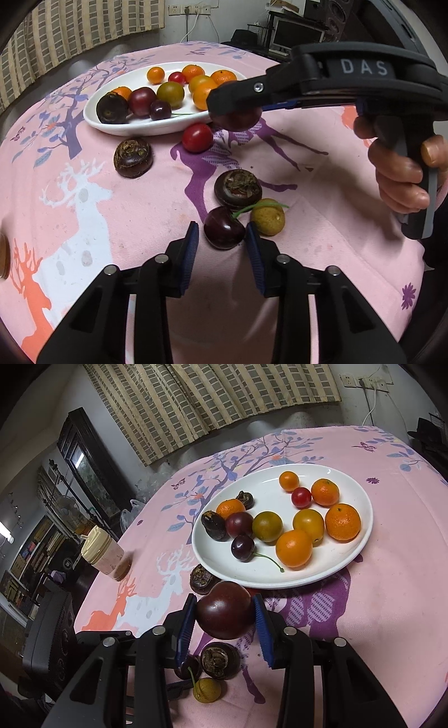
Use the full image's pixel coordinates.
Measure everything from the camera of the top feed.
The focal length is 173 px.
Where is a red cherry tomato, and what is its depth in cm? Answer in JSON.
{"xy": [198, 137], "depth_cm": 16.0}
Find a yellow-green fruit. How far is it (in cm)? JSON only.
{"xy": [267, 217], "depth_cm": 11.5}
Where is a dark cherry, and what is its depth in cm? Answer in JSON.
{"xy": [222, 231], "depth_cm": 10.8}
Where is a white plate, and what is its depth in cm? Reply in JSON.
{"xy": [145, 128], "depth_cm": 14.5}
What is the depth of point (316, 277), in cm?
6.9
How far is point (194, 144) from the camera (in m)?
0.16
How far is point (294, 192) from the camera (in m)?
0.15
